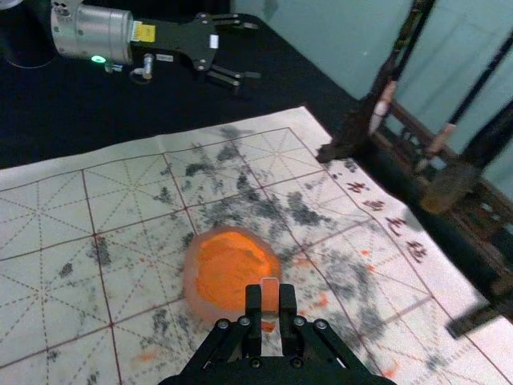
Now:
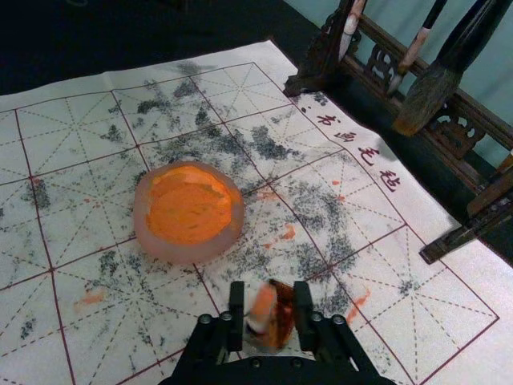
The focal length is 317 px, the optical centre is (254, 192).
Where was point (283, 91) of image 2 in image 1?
[316, 157]
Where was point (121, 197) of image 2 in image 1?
[171, 258]
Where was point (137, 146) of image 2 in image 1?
[185, 208]
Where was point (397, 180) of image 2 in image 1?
[424, 251]
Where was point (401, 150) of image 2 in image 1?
[427, 221]
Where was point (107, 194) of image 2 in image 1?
[160, 254]
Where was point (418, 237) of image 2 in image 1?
[444, 311]
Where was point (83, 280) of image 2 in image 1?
[139, 337]
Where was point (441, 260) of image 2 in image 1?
[467, 336]
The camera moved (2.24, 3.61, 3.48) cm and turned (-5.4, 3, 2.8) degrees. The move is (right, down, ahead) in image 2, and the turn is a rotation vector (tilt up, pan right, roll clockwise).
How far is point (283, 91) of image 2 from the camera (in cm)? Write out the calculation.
In image 1: (316, 157)
Lens distortion: small
With the camera's turn undone = (316, 157) rotated by (5.4, -3, -2.8) degrees = (297, 124)
Shift in y = 124 − 91 = 33 px
Pixels from centre = 124 − 192 = -68 px
Depth = (focal length × move down − pixels from centre × move ahead) ÷ shift = (317 × 3.61 − (-68) × 3.48) ÷ 33 = (1144.37 − (-236.64)) ÷ 33 = 1381.01 ÷ 33 = 41.8 cm
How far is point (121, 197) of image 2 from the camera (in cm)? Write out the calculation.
In image 1: (171, 258)
Lens distortion: small
With the camera's turn undone = (171, 258) rotated by (5.4, -3, -2.8) degrees = (157, 232)
Shift in x = 157 − 121 = 36 px
Pixels from centre = 157 − 254 = -97 px
Depth = (focal length × move right − pixels from centre × move ahead) ÷ shift = (317 × 2.24 − (-97) × 3.48) ÷ 36 = (710.08 − (-337.56)) ÷ 36 = 1047.64 ÷ 36 = 29.1 cm
